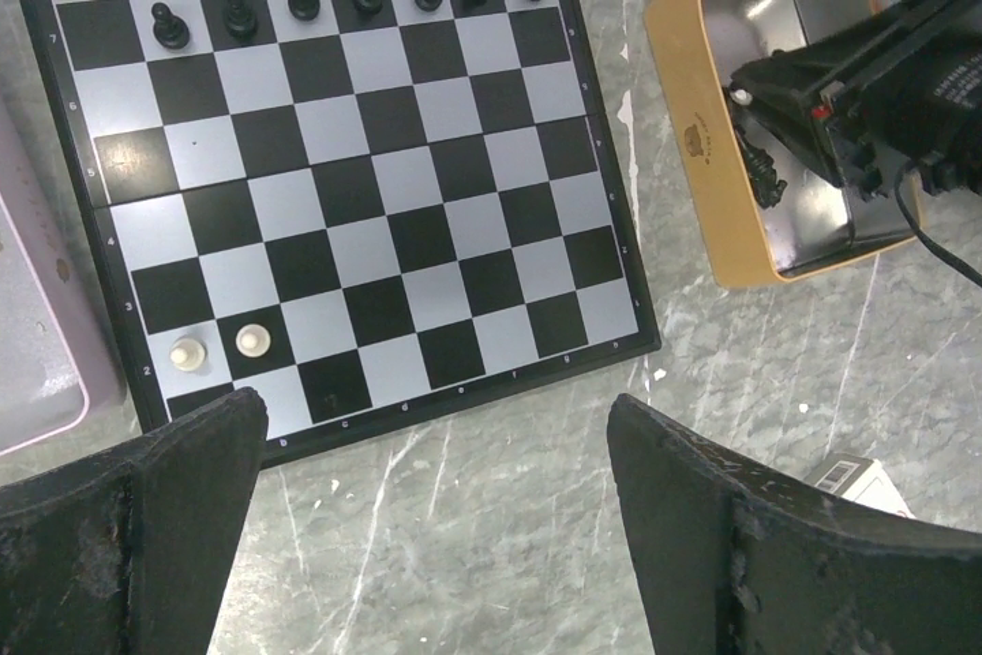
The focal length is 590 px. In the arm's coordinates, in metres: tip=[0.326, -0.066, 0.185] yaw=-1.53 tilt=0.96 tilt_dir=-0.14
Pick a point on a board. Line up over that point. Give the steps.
Board: at (349, 187)
Spot straight below the gripper: (370, 379)
Offset right in the image ≈ -0.013 m
Offset up in the image ≈ 0.099 m
Image right, in the arm's axes = (cos(yaw), sin(yaw)) = (cos(-1.53), sin(-1.53)) = (0.041, -0.999)
Image up, in the arm's axes = (-sin(yaw), cos(yaw)) = (0.999, 0.041)
Move = offset right × image right + offset up × image up = -0.013 × (0.041, -0.999) + 0.099 × (0.999, 0.041) = (0.098, 0.017) m
Goal = tip + move = (0.326, -0.066) + (0.098, 0.017) = (0.424, -0.049) m
Distance to move = √(0.098² + 0.017²) = 0.099 m
Lined up before moving (within 0.02 m)? 0.099 ≥ 0.02, so no
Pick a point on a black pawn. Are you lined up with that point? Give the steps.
Black pawn: at (172, 33)
Spot straight below the gripper: (370, 379)
Offset right in the image ≈ -0.099 m
Offset up in the image ≈ 0.166 m
Image right, in the arm's axes = (cos(yaw), sin(yaw)) = (cos(-1.53), sin(-1.53)) = (0.041, -0.999)
Image up, in the arm's axes = (-sin(yaw), cos(yaw)) = (0.999, 0.041)
Move = offset right × image right + offset up × image up = -0.099 × (0.041, -0.999) + 0.166 × (0.999, 0.041) = (0.162, 0.106) m
Goal = tip + move = (0.326, -0.066) + (0.162, 0.106) = (0.488, 0.040) m
Distance to move = √(0.162² + 0.106²) = 0.194 m
Lined up (within 0.02 m)? 0.194 ≥ 0.02, so no
